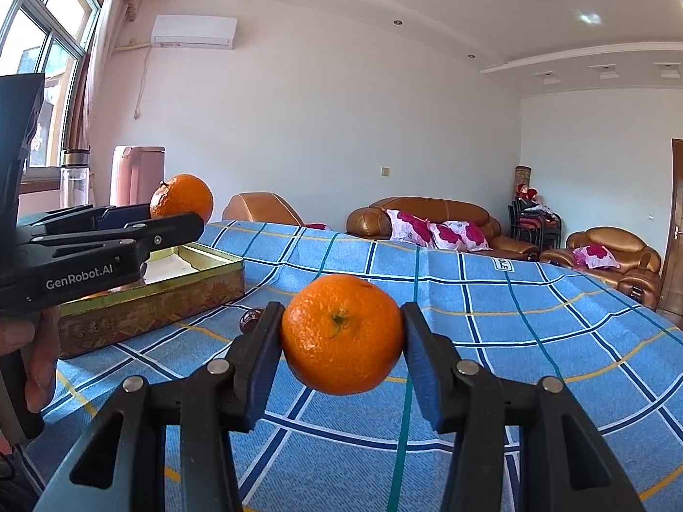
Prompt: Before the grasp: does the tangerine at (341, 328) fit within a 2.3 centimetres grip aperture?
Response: no

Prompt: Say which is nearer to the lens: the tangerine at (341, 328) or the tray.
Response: the tangerine

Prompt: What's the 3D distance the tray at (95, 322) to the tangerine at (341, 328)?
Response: 26.1 centimetres

